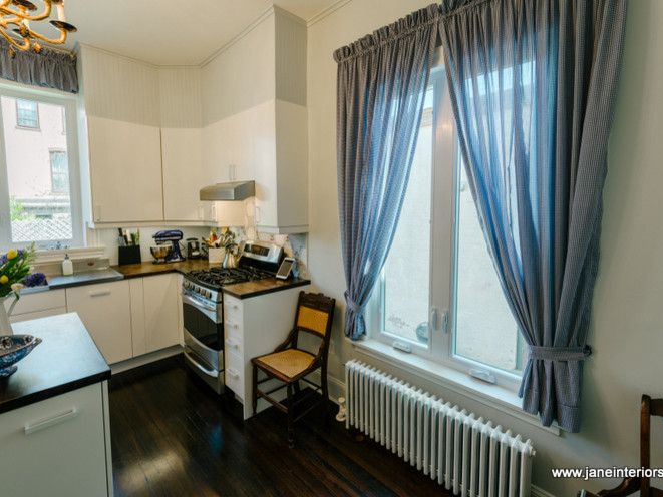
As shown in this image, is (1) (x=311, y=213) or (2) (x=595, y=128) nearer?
(2) (x=595, y=128)

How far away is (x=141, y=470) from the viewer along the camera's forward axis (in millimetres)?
2080

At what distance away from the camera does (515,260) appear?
5.27 feet

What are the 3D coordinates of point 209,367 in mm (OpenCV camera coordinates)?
(-1011, 985, 2863)

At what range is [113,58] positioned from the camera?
3.23 metres

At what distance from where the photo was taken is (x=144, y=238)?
380 centimetres

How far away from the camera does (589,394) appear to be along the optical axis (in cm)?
151

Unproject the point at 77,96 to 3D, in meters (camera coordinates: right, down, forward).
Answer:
(-2.44, -1.46, 3.35)

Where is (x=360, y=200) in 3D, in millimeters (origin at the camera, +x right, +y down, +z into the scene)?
(197, -320, 2308)

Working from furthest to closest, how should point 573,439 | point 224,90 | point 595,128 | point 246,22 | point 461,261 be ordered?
point 224,90 → point 246,22 → point 461,261 → point 573,439 → point 595,128

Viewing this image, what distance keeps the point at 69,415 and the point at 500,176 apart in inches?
80.5

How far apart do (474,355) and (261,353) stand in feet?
4.97

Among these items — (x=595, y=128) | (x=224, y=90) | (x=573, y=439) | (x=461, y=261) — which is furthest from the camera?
(x=224, y=90)

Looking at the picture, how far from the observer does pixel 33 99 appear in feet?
10.6

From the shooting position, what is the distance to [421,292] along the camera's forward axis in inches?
89.3

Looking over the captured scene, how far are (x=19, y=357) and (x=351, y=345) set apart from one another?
1.88 m

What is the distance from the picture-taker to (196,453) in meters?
2.22

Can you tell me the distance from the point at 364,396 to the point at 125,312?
2310mm

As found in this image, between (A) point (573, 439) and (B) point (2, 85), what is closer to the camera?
(A) point (573, 439)

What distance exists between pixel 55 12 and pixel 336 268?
9.52ft

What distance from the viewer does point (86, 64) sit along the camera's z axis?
122 inches

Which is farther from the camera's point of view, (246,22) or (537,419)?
(246,22)

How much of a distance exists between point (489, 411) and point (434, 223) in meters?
1.08
